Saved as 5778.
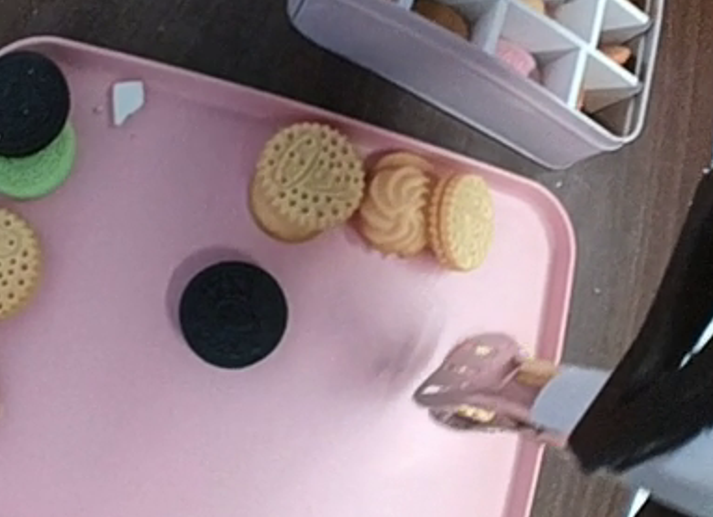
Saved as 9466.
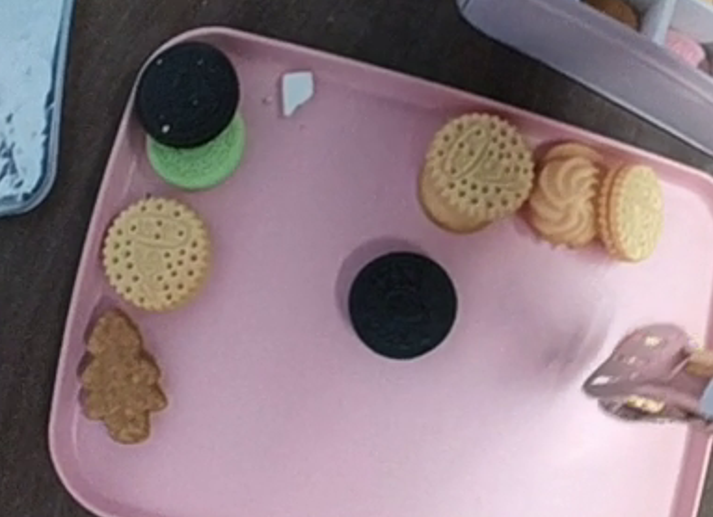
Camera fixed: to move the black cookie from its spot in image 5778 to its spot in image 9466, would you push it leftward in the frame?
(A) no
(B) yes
A
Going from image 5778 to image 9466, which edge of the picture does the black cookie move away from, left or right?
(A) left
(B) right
A
